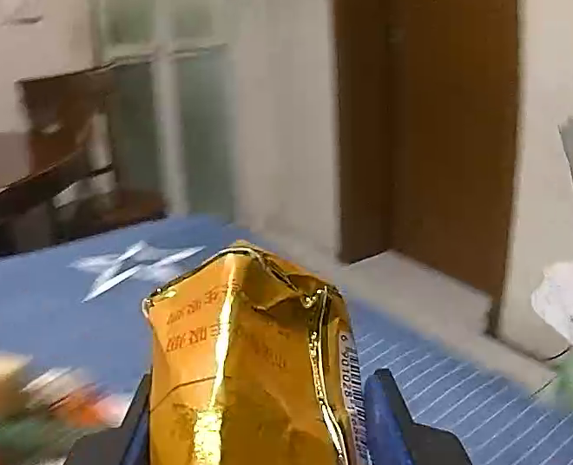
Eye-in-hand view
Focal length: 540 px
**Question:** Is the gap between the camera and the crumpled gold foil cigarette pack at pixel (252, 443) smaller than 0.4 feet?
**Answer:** Yes.

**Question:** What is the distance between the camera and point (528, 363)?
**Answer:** Roughly 5.1 feet.

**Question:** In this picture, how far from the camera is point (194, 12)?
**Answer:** Roughly 7.7 feet.

